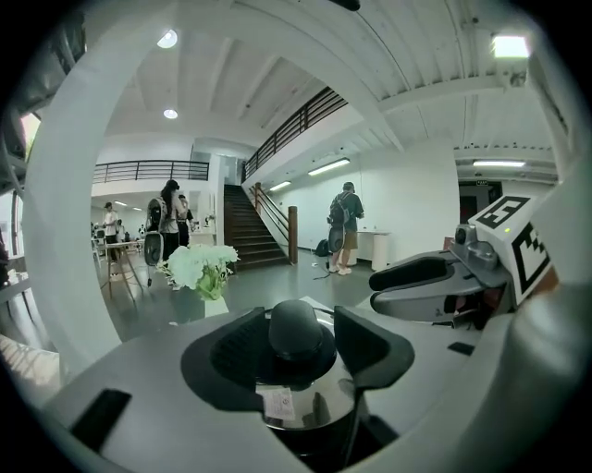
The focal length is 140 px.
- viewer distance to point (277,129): 3.366 m
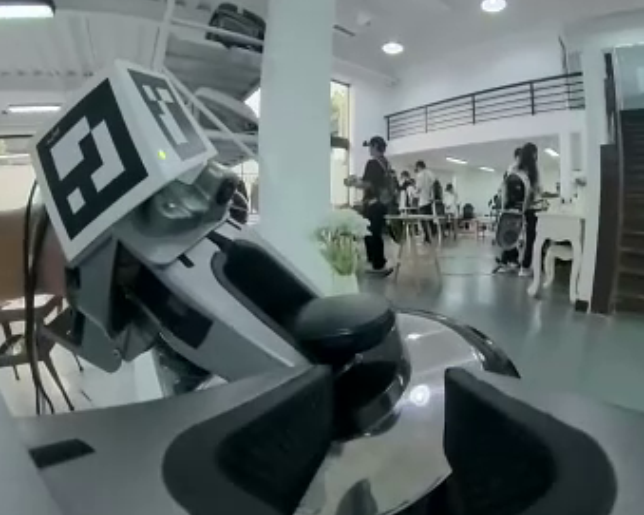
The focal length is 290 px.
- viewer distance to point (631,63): 3.082 m
